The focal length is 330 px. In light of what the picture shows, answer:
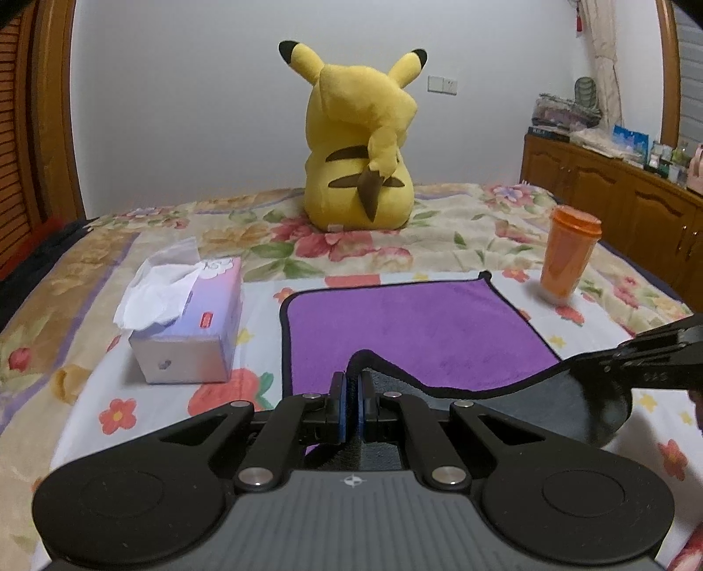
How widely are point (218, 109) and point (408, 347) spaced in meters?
1.518

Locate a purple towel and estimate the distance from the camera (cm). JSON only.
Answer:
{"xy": [409, 325], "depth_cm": 36.4}

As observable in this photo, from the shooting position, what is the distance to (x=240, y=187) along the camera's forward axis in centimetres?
150.2

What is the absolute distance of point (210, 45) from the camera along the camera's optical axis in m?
1.060

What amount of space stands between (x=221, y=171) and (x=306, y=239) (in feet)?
3.768

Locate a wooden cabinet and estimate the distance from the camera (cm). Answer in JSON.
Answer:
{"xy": [615, 193], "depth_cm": 107.8}

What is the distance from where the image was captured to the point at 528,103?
4.925ft

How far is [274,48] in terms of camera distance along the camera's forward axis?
115.5 cm

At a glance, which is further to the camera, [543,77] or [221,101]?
[543,77]

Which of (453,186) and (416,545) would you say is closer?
(416,545)

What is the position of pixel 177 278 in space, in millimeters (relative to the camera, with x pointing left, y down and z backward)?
(185, -27, -306)

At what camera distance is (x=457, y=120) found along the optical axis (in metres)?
1.527

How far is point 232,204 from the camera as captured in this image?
2.643ft

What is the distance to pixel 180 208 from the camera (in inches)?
30.58

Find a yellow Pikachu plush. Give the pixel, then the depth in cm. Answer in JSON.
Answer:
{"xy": [360, 145], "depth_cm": 58.9}

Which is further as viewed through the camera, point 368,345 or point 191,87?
point 191,87

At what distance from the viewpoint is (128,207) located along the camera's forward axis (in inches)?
54.62

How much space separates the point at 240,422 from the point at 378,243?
1.805 ft

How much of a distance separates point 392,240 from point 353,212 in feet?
0.300

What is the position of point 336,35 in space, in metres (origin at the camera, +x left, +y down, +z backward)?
(0.088, -1.293, -1.178)

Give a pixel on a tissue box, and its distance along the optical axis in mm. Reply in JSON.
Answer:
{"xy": [189, 325], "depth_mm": 259}
